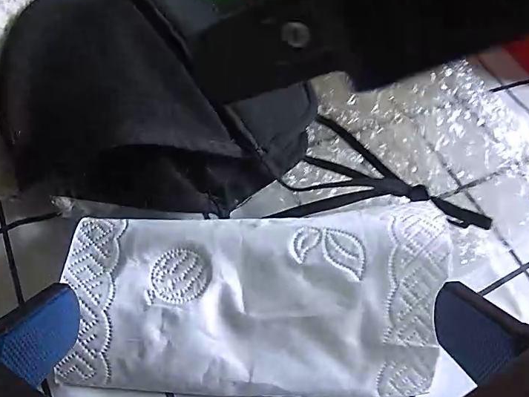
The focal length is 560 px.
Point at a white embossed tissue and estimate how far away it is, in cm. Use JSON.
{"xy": [315, 305], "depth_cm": 17.2}
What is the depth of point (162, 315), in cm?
16.6
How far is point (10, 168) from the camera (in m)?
0.18
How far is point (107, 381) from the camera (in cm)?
16.3
